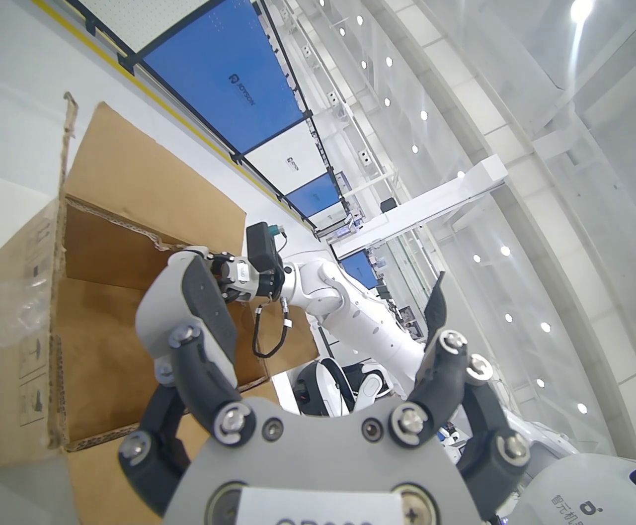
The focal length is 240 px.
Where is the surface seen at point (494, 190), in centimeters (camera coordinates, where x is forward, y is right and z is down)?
(673.3, 497.0, -209.3)

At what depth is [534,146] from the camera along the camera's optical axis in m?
5.844

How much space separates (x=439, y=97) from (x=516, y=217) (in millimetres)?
4306

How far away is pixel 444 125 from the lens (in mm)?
7453

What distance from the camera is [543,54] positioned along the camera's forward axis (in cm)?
474.1

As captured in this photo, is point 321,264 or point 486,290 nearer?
point 321,264

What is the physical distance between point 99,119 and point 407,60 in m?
9.884

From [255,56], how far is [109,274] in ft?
8.165

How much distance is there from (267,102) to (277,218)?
169.2 centimetres

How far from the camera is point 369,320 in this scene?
46.0 cm

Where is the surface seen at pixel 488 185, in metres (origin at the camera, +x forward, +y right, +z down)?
(6.208, 4.401, -2.059)

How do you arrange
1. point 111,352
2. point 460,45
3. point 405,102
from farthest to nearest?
point 405,102, point 460,45, point 111,352

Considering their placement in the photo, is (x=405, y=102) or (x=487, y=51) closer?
(x=487, y=51)

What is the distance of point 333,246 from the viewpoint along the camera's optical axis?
26.276ft

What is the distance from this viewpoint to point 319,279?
1.464 feet

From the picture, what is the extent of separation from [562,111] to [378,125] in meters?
5.876

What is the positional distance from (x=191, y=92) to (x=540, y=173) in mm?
7966

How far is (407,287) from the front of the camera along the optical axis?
31.544 feet

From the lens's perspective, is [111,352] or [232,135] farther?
[232,135]

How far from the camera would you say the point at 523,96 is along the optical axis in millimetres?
5701

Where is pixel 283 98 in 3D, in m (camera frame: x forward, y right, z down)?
(2.505, -0.436, -1.775)

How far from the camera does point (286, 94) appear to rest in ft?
8.129

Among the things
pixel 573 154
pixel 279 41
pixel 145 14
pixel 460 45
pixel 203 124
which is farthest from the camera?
pixel 460 45
